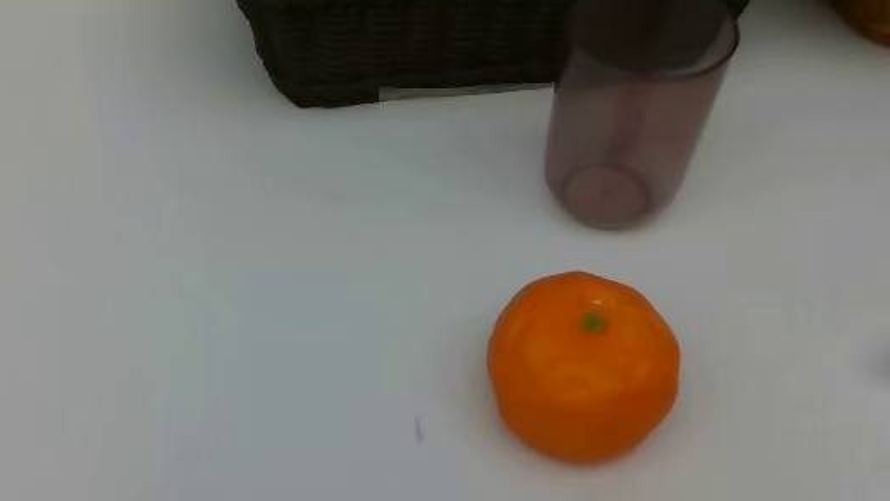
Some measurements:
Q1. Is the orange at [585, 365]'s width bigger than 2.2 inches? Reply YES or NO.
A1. YES

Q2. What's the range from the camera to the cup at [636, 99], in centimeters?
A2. roughly 42.9 centimeters

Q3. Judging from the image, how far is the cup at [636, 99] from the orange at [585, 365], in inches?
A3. roughly 4.6 inches

